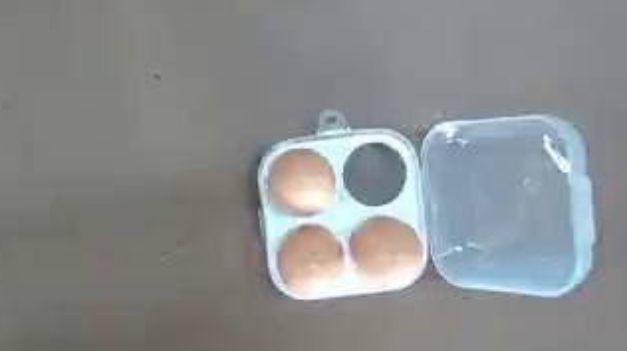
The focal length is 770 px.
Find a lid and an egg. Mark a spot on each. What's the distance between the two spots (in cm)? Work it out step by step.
Lid: pixel (508, 195), depth ≈ 47.7 cm
Egg: pixel (300, 175), depth ≈ 46.8 cm
Gap across the image ≈ 13.0 cm
Depth gap = 47.7 - 46.8 = 0.9 cm
Total distance = √(gap across the image² + depth gap²) = √(13.0² + 0.9²) = 13.0 cm
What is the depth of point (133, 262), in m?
0.525
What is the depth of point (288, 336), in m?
0.533
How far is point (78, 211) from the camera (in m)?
0.520
